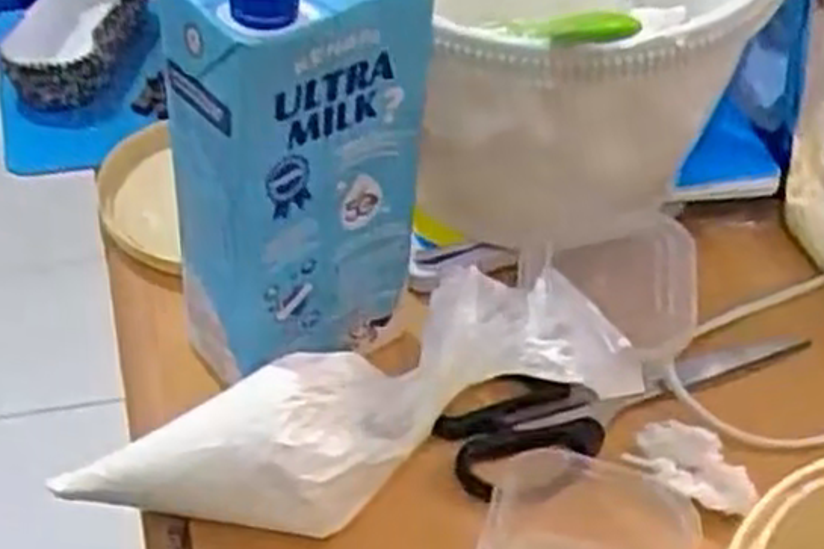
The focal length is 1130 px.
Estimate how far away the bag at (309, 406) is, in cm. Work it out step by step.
Endpoints: (61, 497), (549, 268)
Physical size ≈ 21.8 cm
Size in pixels = √((549 − 61)² + (497 − 268)²) = 539 px
Depth = focal length × physical size ÷ size in pixels = 1130 × 21.8 ÷ 539 = 45.7 cm
